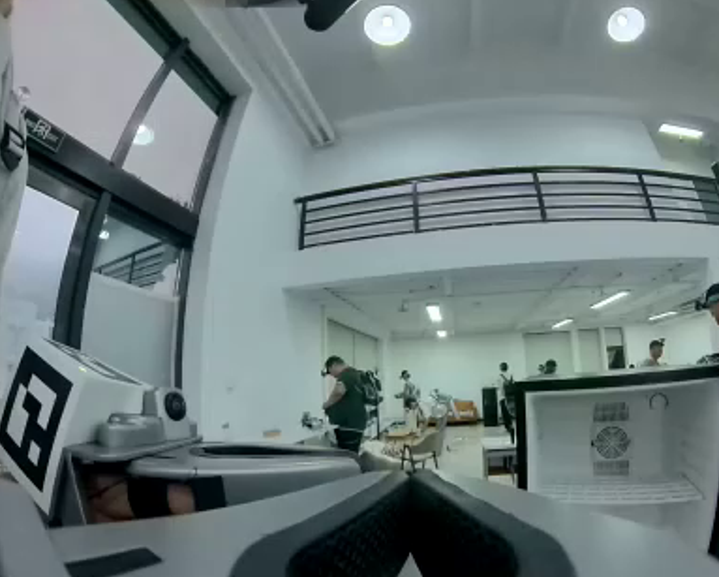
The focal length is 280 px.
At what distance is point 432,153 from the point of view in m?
3.619

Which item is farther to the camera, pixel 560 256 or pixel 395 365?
pixel 395 365

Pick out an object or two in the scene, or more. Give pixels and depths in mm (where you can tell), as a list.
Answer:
- open fridge (635, 444): 421 mm
- hall (342, 395)

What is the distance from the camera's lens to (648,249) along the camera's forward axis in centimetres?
226.6

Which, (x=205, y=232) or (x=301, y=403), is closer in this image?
(x=205, y=232)

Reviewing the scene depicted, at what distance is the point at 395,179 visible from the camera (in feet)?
12.105

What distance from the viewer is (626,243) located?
2.387 m

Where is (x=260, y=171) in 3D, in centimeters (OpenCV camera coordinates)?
(-120.1, -139.7, 338.1)

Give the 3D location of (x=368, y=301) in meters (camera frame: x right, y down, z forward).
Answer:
(0.151, 0.213, 4.750)

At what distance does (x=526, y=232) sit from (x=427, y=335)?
122.28 inches

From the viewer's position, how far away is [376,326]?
5485mm

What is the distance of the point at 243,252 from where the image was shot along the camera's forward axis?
308.2 centimetres

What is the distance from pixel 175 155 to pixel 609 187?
16.257ft

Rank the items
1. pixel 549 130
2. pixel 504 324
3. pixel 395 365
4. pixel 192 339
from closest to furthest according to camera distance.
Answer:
pixel 192 339
pixel 549 130
pixel 504 324
pixel 395 365

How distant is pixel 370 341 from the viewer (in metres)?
5.682

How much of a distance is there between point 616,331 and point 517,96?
4532 millimetres

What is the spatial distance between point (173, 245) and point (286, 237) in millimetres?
1399

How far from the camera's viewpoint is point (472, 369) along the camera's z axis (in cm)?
497.9
